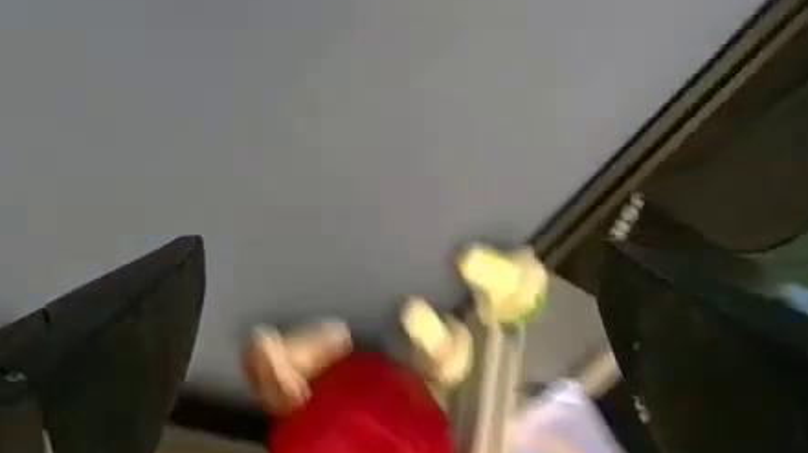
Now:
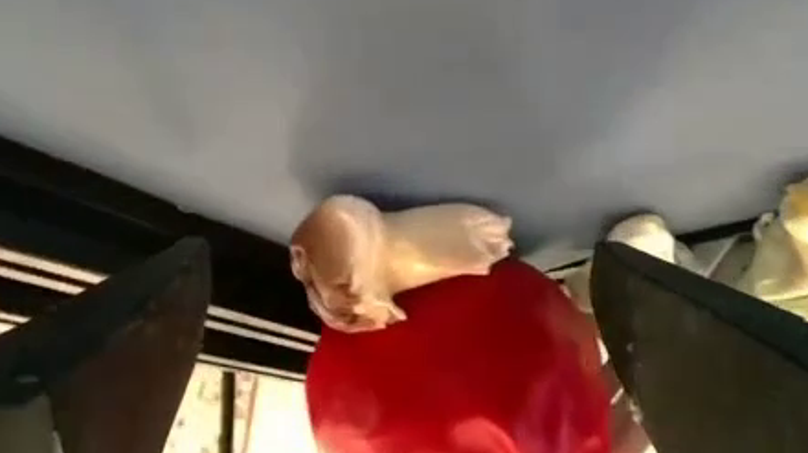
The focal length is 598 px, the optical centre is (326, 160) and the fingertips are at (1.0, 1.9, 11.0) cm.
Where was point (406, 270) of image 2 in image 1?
[305, 368]
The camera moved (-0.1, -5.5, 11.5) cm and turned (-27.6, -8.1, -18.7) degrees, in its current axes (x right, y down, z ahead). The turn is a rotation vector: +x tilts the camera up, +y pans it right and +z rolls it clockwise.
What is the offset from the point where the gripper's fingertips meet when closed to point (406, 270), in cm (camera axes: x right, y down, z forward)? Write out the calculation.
Match in image 1: (305, 368)
Lens distortion: small
With the camera's turn undone = (305, 368) rotated by (27.6, 8.1, 18.7) degrees = (372, 73)
Shift in y = 73 - 270 = -197 px
Pixels from centre = 73 - 160 = -87 px
Depth = (focal length * move down - pixels from centre * move ahead) / shift = (598 * (-5.5) - (-87) * 11.5) / (-197) = (-3289 - (-1000.5)) / (-197) = -2288.5 / (-197) = 11.6 cm
Right of the camera = (x - centre x) * depth / focal length = (406 - 326) * 11.6 / 598 = 1.6 cm
Down from the camera = (y - centre y) * depth / focal length = (270 - 160) * 11.6 / 598 = 2.1 cm
Offset = (right, down, depth) - fingertips = (1.6, 2.1, 11.6) - (1.0, 1.9, 11.0) = (0.6, 0.2, 0.6) cm
Is that point where the fingertips would close? maybe
